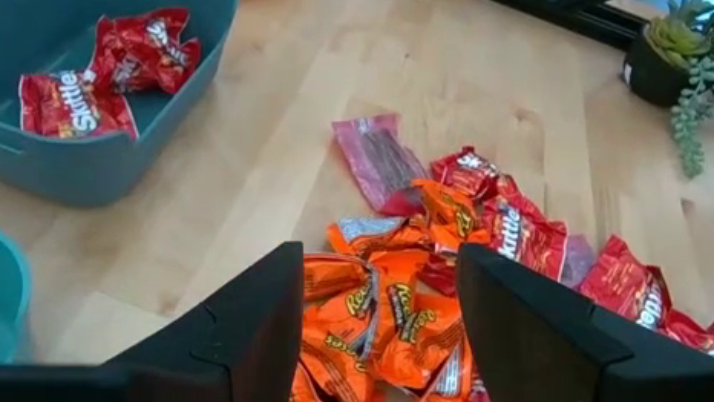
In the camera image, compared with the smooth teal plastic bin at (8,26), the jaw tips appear lower.
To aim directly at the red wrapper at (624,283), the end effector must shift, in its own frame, down.
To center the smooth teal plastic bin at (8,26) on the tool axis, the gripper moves 245 millimetres to the left and 38 millimetres up.
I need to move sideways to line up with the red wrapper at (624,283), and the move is 201 millimetres to the right.
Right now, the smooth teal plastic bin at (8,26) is 360 millimetres from the gripper tips.
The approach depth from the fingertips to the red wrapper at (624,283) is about 229 millimetres.
